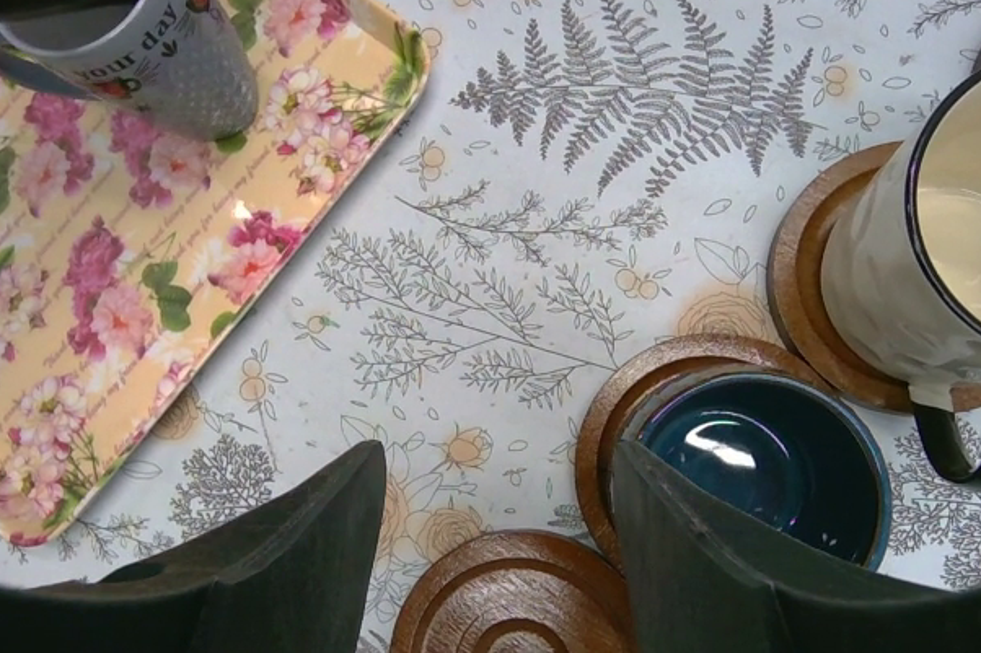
Horizontal centring requires the grey-white cup @ 165,57 to move toward the right.
Since the coaster @ 512,642 won't move, the dark navy cup @ 758,438 must go to the left in the image to meet it.
The coaster @ 512,642 is the target; the vertical direction the grey-white cup @ 165,57 needs to travel in the image is down.
The grey-white cup @ 165,57 is the target; the vertical direction the dark navy cup @ 758,438 needs to travel in the image is up.
